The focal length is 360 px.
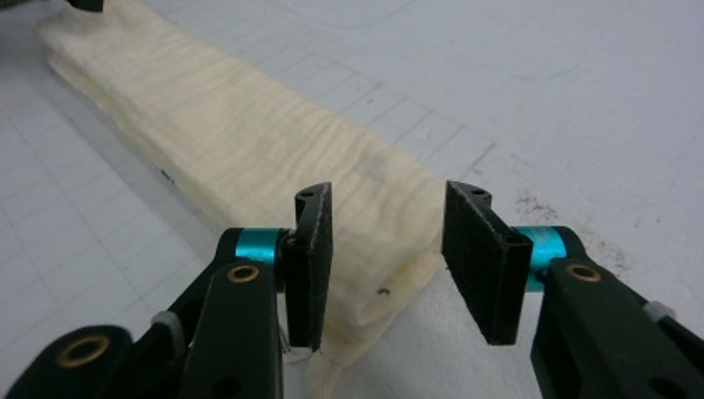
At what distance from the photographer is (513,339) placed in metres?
0.077

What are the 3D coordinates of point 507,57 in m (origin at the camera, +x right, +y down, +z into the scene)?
(0.102, -0.093, 0.236)

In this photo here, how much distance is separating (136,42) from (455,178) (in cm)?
20.5

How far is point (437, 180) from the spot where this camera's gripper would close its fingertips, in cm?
3.3

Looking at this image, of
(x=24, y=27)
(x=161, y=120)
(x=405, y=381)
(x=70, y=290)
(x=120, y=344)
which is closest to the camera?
(x=120, y=344)

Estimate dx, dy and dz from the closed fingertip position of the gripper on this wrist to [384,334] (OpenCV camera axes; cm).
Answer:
(0.3, 4.2, 1.6)

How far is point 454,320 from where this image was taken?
0.429 feet

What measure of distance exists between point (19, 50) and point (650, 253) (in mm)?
402

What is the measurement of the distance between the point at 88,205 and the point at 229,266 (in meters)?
0.142

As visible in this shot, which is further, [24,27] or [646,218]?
[24,27]

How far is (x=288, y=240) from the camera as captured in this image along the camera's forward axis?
74mm

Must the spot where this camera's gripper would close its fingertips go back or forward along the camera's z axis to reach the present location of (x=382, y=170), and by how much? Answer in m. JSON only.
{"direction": "forward", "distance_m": 0.030}

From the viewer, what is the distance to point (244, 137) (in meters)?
0.169

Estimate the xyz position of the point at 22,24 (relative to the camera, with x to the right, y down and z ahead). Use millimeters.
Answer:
(-263, -139, 287)

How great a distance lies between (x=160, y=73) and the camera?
0.650 feet

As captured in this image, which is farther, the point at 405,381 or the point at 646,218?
the point at 646,218

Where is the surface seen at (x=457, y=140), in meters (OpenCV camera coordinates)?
(0.055, -0.031, 0.189)

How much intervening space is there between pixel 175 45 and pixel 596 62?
10.38 inches

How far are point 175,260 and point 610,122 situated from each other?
0.228 m

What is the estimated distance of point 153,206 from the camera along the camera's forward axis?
167 mm

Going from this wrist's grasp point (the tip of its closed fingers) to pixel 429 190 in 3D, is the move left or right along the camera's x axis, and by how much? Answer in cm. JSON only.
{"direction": "right", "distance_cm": 1.8}

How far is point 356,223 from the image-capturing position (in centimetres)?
12.1

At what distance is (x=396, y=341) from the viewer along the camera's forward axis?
126mm

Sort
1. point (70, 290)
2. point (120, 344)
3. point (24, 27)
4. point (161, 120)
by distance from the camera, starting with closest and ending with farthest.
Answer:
point (120, 344)
point (70, 290)
point (161, 120)
point (24, 27)

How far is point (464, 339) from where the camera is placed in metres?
0.126

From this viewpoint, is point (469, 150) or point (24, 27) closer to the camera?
point (469, 150)

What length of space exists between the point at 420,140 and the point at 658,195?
0.362 feet
